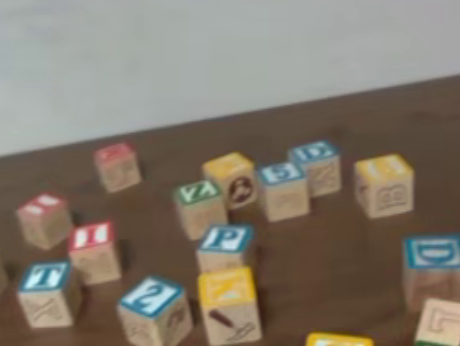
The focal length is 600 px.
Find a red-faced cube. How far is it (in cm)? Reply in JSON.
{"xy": [91, 243], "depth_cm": 40.3}
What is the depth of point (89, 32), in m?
0.578
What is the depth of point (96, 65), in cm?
59.4
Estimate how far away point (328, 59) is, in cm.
58.0
